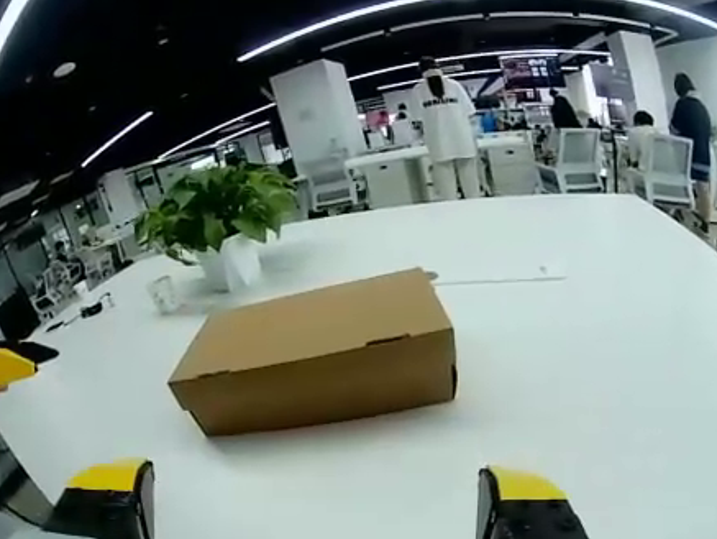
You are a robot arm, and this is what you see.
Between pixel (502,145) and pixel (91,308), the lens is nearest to pixel (91,308).
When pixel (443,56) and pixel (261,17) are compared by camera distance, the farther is pixel (443,56).
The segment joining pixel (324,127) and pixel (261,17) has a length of 2.5 m.
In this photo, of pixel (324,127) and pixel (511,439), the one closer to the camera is pixel (511,439).
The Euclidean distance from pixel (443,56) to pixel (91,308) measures 6.5 m.
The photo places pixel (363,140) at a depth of 6.0 m.
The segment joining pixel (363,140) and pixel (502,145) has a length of 3.6 m.
